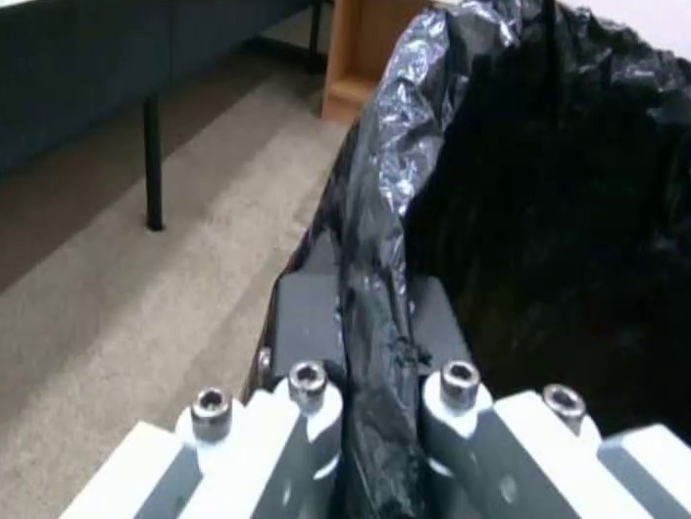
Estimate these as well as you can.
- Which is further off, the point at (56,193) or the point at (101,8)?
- The point at (56,193) is deeper.
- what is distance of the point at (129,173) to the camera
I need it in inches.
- About 34.9 inches from the camera.
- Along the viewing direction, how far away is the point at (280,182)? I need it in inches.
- Somewhere near 38.7 inches.
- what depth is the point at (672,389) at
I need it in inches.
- The camera is 8.4 inches from the point at (672,389).
